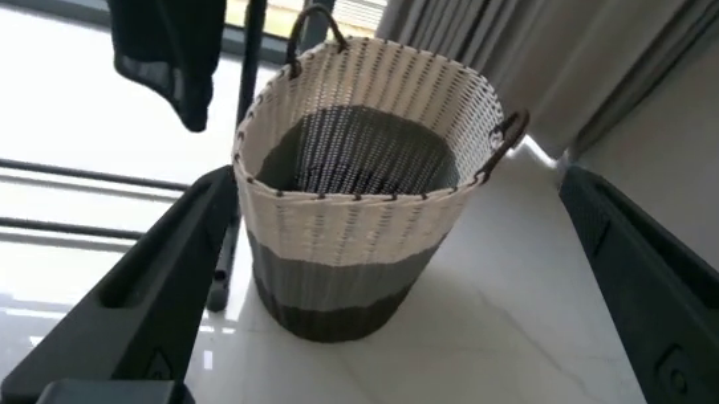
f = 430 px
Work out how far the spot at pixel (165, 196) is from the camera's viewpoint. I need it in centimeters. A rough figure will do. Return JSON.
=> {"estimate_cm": 116}
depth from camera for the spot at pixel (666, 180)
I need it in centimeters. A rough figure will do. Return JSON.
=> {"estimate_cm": 144}
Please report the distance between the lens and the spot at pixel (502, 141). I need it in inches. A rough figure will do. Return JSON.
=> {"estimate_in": 30}
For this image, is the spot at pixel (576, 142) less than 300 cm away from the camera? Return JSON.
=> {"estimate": true}
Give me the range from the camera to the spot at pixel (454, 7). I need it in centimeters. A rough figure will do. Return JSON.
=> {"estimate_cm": 139}
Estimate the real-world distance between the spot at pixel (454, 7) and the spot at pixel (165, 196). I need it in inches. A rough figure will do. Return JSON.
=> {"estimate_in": 42}
